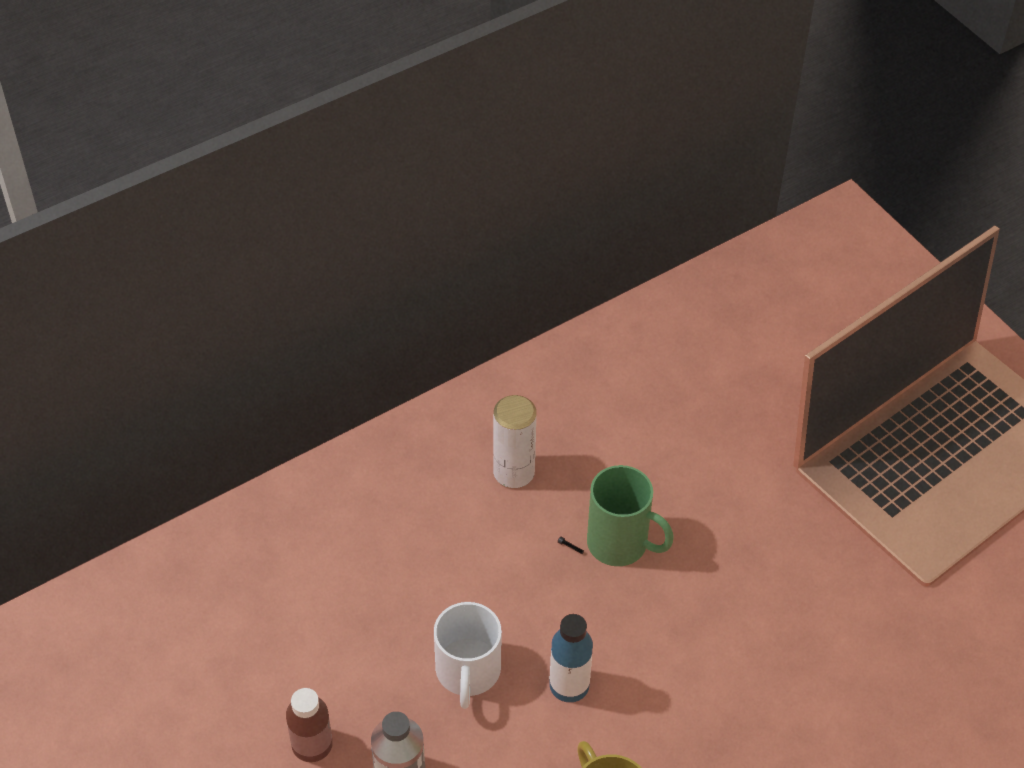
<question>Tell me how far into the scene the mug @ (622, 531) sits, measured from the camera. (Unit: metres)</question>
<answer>It's roughly 2.17 metres from the lens.</answer>
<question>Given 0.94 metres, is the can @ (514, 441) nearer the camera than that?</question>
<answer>No.</answer>
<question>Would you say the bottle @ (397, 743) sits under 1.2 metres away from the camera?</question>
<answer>No.</answer>
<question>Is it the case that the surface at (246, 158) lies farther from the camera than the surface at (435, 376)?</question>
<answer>No.</answer>
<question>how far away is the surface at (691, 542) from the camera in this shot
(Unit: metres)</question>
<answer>Estimated at 2.26 metres.</answer>
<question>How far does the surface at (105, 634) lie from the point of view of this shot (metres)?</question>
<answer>2.17 metres or so.</answer>
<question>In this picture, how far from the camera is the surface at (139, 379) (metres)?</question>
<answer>The surface at (139, 379) sits about 2.29 metres away.</answer>
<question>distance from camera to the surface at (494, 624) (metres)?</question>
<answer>2.10 metres or so.</answer>
